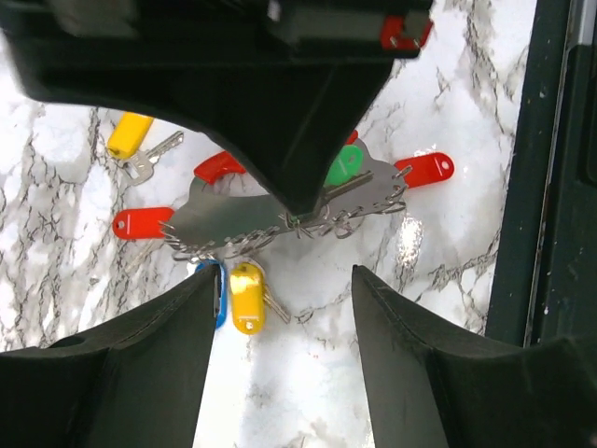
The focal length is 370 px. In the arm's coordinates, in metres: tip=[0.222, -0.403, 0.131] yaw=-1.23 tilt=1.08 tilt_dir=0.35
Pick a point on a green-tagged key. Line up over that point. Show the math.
Green-tagged key: pixel (345, 167)
Where the gripper would land: (295, 286)
Offset right in the picture ≈ 0.027 m
Offset up in the picture ≈ 0.053 m
Picture right, in the arm's axes = (cos(yaw), sin(yaw)) = (cos(-1.23), sin(-1.23)) = (0.334, -0.942)
Picture up, in the arm's axes = (-sin(yaw), cos(yaw)) = (0.942, 0.334)
Move = offset right * picture right + offset up * picture up = 0.027 * (0.334, -0.942) + 0.053 * (0.942, 0.334) = (0.059, -0.008) m
New position = tip + move = (0.222, -0.403) + (0.059, -0.008) = (0.281, -0.411) m
Distance to move = sqrt(0.059^2 + (-0.008)^2) = 0.060 m
Lined up before the move (within 0.02 m)? 0.060 >= 0.02, so no
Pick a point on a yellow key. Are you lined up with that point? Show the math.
Yellow key: pixel (127, 137)
Where the gripper would land: (295, 286)
Offset right in the picture ≈ -0.123 m
Offset up in the picture ≈ 0.108 m
Picture right, in the arm's axes = (cos(yaw), sin(yaw)) = (cos(-1.23), sin(-1.23)) = (0.334, -0.942)
Picture up, in the arm's axes = (-sin(yaw), cos(yaw)) = (0.942, 0.334)
Move = offset right * picture right + offset up * picture up = -0.123 * (0.334, -0.942) + 0.108 * (0.942, 0.334) = (0.061, 0.152) m
New position = tip + move = (0.222, -0.403) + (0.061, 0.152) = (0.283, -0.251) m
Distance to move = sqrt(0.061^2 + 0.152^2) = 0.164 m
Lined up (within 0.02 m)? 0.164 >= 0.02, so no
